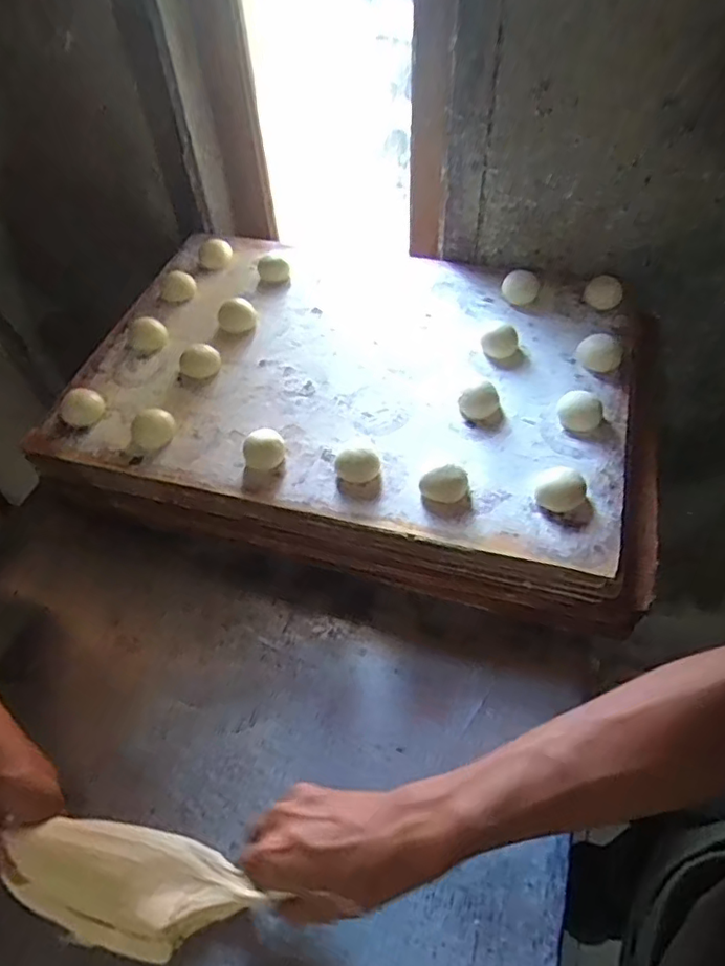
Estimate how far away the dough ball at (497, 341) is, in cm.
67.3
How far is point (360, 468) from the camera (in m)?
0.566
